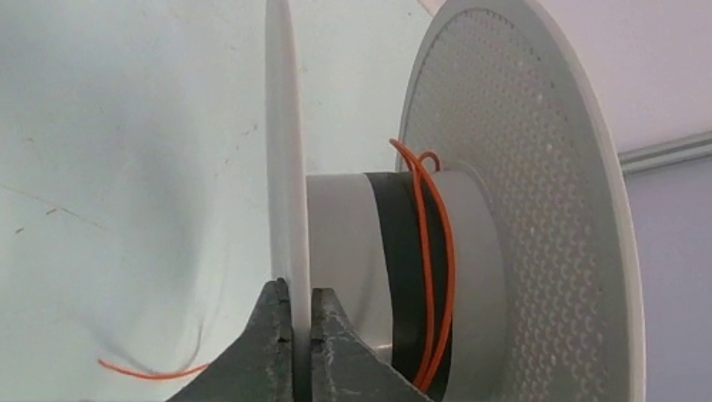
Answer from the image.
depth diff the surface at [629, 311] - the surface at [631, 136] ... -806 millimetres
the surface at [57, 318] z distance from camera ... 288 millimetres
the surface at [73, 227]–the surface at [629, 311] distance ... 269 millimetres
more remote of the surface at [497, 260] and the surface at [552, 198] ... The surface at [497, 260]
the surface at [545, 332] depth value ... 154 millimetres
